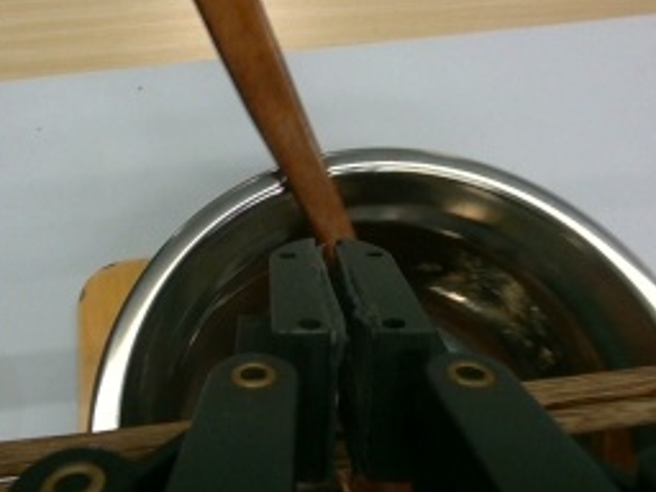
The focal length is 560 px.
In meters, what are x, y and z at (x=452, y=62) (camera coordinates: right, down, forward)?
(0.051, -0.077, 0.237)

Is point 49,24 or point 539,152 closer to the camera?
point 539,152

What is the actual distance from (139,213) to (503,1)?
8.55 inches

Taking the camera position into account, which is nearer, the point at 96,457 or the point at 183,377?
the point at 96,457

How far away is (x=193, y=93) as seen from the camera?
0.721 feet

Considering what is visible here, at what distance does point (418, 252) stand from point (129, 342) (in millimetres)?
84

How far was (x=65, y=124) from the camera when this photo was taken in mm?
208

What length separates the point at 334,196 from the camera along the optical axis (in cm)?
13.4

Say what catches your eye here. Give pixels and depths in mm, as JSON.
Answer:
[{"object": "bowl", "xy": [559, 213], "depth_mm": 146}, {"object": "spoon", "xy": [265, 80], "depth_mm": 125}]

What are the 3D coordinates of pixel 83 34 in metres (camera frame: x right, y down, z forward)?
(-0.119, -0.103, 0.260)

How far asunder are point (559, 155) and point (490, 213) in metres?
0.086

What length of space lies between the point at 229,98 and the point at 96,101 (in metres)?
0.053

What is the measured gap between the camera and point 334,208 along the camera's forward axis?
0.440ft

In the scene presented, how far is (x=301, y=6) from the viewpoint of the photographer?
0.917ft

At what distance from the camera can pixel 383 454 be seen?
0.260 feet

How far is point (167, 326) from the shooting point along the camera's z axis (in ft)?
0.429

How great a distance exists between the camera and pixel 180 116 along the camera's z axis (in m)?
0.214

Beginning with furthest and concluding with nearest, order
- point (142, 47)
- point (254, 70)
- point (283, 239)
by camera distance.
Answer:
point (142, 47) > point (283, 239) > point (254, 70)
